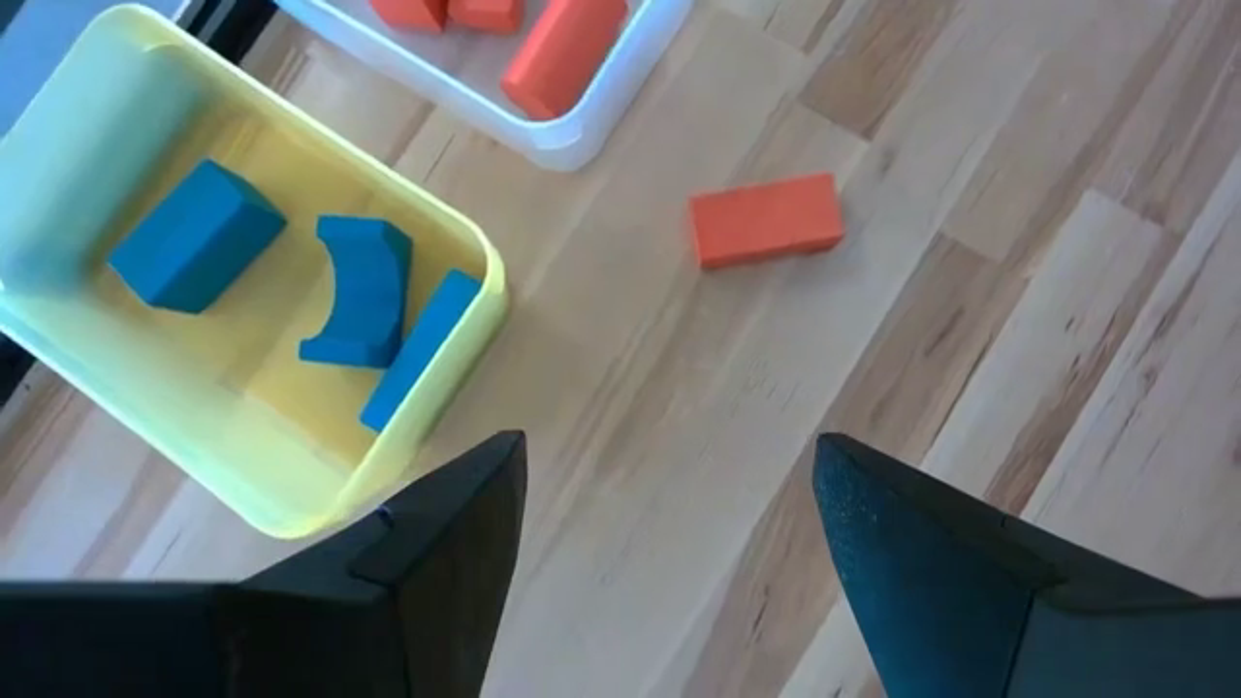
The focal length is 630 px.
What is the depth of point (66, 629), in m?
0.035
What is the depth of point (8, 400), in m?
0.288
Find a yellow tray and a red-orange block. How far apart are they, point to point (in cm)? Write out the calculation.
Yellow tray: pixel (144, 105), depth ≈ 26.4 cm
Red-orange block: pixel (764, 222), depth ≈ 25.9 cm
Difference in the image plane ≈ 26.7 cm
Depth difference = 26.4 - 25.9 = 0.5 cm
Distance = √(difference in the image plane² + depth difference²) = √(26.7² + 0.5²) = 26.7 cm
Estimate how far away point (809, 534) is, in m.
0.258
